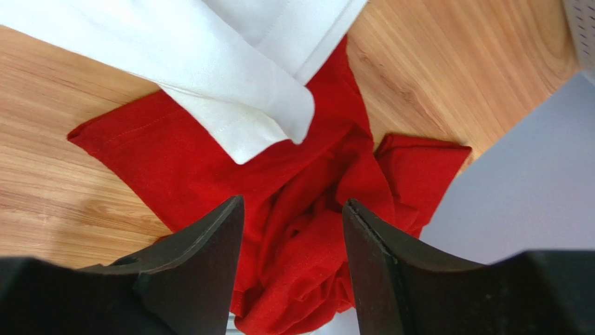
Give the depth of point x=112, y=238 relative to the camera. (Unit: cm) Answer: 22
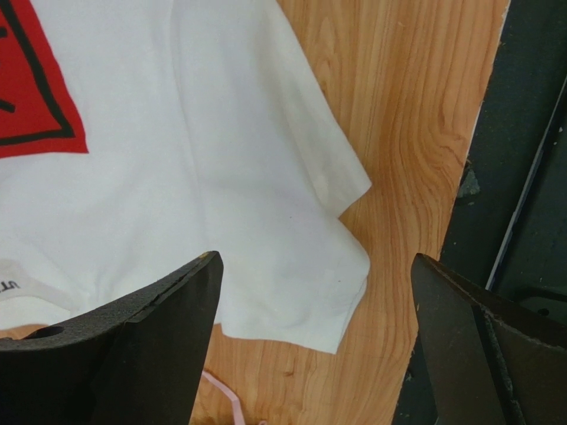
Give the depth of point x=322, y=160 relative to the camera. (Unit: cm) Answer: 22
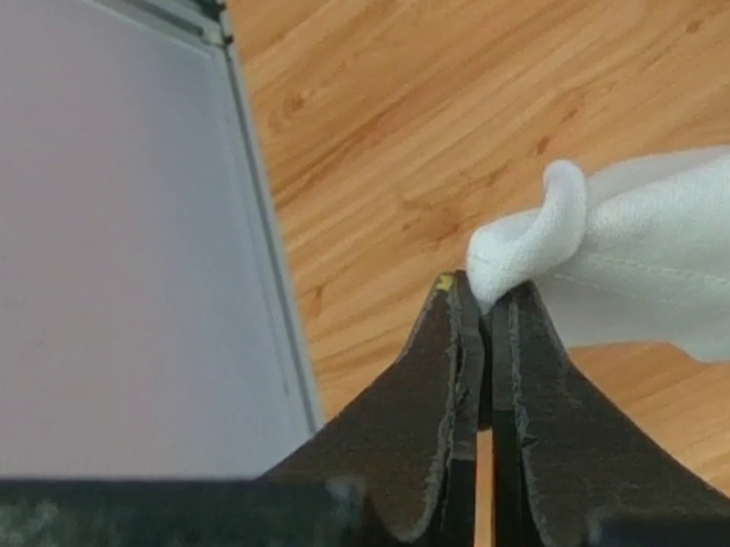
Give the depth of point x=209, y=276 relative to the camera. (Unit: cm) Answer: 63
